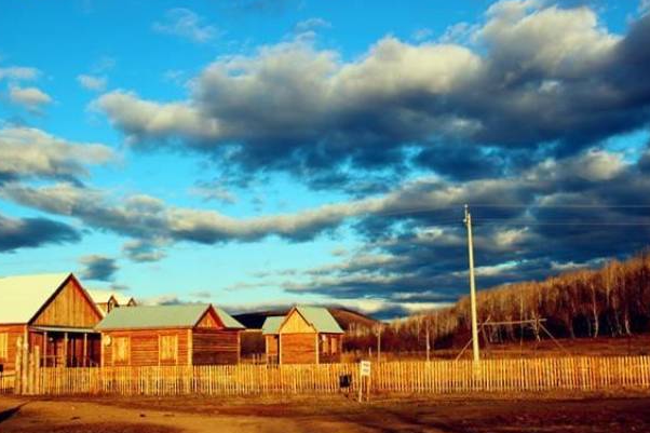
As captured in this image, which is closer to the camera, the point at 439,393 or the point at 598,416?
the point at 598,416

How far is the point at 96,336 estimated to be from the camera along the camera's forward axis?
6115cm

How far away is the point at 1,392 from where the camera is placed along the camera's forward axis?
4393 cm

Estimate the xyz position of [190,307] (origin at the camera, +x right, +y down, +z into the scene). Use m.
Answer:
(-9.28, 6.26, 53.51)

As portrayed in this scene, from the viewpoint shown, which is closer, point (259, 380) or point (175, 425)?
point (175, 425)

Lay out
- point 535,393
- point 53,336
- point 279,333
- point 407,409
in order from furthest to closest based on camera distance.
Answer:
point 279,333, point 53,336, point 535,393, point 407,409

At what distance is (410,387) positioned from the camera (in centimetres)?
3735

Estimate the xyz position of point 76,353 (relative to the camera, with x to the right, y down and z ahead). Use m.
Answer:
(-18.66, 10.28, 58.18)

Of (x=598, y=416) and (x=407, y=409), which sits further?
(x=407, y=409)

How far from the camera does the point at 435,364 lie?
37.3 metres

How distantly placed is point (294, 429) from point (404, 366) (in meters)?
15.1

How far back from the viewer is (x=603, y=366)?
35.9 meters

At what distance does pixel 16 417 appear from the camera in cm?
3047

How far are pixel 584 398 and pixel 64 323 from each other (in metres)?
38.0

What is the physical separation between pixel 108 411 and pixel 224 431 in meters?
10.2

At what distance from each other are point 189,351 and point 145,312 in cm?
495

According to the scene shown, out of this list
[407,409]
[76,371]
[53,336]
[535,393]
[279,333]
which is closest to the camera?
[407,409]

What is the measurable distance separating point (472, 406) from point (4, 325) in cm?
3494

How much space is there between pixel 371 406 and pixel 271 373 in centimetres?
933

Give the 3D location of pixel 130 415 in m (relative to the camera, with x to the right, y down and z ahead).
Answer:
(-7.57, 7.72, 30.12)

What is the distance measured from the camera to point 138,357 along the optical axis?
2039 inches

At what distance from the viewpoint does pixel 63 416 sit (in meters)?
30.3

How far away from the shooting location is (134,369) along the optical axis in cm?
4194
